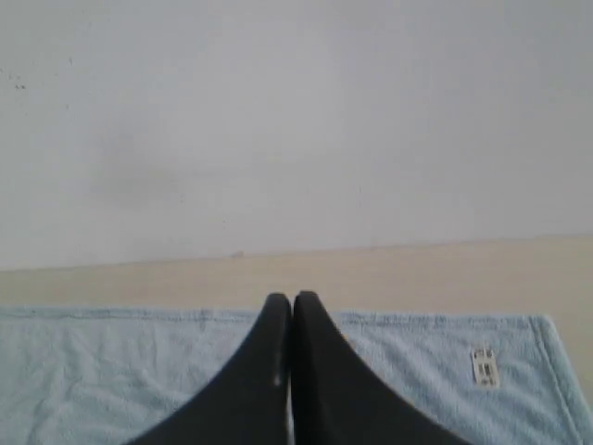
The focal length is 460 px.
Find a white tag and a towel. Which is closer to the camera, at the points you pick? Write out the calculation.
White tag: at (483, 357), depth ≈ 46.2 cm
Towel: at (91, 375), depth ≈ 52.4 cm
Depths: 46.2 < 52.4
Closer to the camera: white tag
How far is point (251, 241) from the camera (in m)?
0.761
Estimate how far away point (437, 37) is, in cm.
59.3
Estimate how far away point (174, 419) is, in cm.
6.5
